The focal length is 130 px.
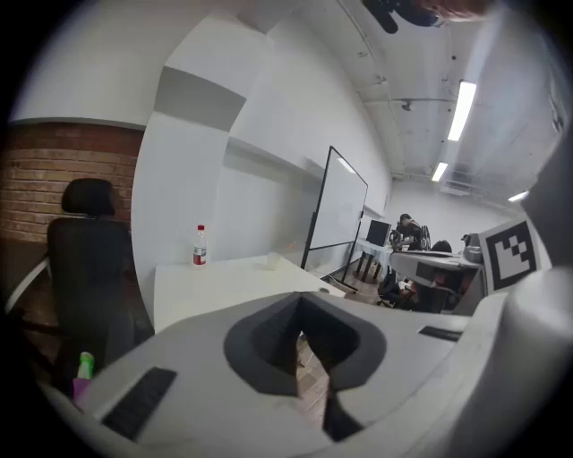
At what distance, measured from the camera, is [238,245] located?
1077 millimetres

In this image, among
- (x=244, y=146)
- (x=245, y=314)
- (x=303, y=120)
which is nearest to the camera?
(x=245, y=314)

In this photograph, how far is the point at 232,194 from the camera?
0.959 meters

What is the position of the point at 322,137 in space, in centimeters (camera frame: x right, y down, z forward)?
(34.8, -100.0, 133.8)

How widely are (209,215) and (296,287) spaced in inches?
25.15

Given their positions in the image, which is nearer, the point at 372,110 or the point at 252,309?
the point at 252,309

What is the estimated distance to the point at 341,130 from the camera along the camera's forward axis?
1.556m

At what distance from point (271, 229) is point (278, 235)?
119 millimetres

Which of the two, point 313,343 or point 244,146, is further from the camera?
point 244,146

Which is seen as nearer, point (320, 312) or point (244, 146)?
point (320, 312)

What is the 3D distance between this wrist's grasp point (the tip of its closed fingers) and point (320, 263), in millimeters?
1976

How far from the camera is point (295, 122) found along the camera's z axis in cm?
105.1

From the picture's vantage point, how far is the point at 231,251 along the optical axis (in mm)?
1036

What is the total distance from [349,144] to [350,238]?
140.6 centimetres

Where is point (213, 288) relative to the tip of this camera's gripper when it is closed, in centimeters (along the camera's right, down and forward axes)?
(-39.9, 26.0, 47.4)

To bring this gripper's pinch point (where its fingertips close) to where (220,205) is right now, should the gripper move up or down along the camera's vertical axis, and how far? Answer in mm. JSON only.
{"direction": "up", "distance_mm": 204}

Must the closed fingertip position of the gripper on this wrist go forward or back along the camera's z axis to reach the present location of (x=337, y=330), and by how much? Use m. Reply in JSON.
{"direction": "back", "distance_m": 0.048}

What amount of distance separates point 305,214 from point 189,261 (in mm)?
1241

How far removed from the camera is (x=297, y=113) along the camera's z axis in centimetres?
104.4

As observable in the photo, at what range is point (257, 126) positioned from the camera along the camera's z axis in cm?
83.1

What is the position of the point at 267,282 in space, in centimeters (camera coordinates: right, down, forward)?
(-13.6, 31.5, 71.4)

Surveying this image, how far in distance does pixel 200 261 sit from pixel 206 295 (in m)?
0.231

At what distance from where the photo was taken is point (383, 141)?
2.734m

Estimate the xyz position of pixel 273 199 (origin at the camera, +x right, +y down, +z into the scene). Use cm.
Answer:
(-17.0, -24.5, 124.2)

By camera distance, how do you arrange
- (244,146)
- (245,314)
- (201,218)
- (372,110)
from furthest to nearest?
(372,110), (244,146), (201,218), (245,314)

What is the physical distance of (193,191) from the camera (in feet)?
2.008

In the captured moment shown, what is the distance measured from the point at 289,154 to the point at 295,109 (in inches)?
18.33
